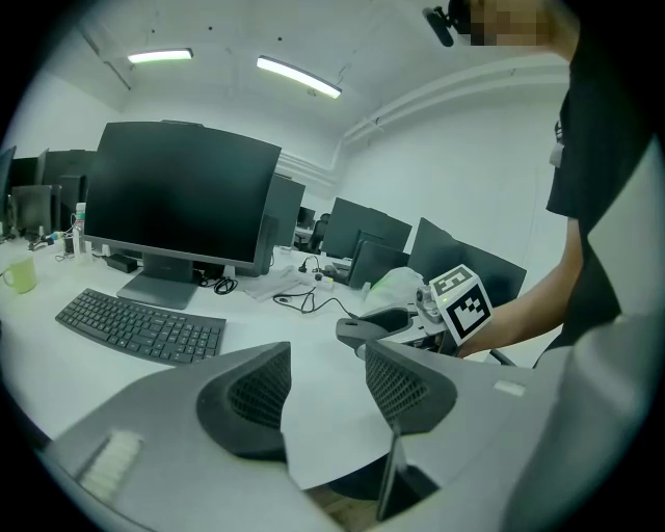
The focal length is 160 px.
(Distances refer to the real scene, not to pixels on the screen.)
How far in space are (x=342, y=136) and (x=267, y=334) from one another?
3741 millimetres

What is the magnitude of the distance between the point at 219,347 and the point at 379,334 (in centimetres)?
30.2

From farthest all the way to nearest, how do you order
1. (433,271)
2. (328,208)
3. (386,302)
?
(328,208)
(433,271)
(386,302)

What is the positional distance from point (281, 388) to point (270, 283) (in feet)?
1.699

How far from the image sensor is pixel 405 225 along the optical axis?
94.8cm

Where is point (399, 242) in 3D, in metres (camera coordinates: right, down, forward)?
(0.440, -0.147, 0.974)

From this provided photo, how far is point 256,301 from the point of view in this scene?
0.448m

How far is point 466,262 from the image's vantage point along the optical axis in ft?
2.943

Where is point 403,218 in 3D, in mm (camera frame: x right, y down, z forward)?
(873, -568, 1780)

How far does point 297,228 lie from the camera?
11.211ft

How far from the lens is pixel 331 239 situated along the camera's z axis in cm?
89.4

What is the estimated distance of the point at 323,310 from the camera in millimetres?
523

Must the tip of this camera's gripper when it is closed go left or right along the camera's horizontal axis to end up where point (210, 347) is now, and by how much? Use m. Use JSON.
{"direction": "left", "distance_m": 0.235}

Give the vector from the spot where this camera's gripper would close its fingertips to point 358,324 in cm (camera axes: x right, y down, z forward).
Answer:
(3.5, 4.2, 13.0)

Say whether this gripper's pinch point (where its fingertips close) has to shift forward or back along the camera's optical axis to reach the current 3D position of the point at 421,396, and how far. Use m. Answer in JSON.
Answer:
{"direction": "back", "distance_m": 0.054}

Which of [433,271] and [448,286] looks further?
[433,271]

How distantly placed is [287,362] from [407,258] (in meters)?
0.849

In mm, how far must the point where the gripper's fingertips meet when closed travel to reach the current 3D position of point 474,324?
171

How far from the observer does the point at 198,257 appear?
0.314 metres

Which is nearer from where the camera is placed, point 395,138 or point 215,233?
point 215,233

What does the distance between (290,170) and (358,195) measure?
169.6 centimetres

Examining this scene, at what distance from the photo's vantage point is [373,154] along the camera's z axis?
95.18 inches

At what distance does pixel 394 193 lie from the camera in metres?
1.952

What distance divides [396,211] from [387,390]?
212.2cm

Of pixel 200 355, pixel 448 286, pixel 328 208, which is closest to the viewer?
pixel 448 286

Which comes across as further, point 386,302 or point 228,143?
point 386,302

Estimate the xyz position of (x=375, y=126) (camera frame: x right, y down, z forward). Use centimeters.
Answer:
(71.3, -228.6, 202.9)
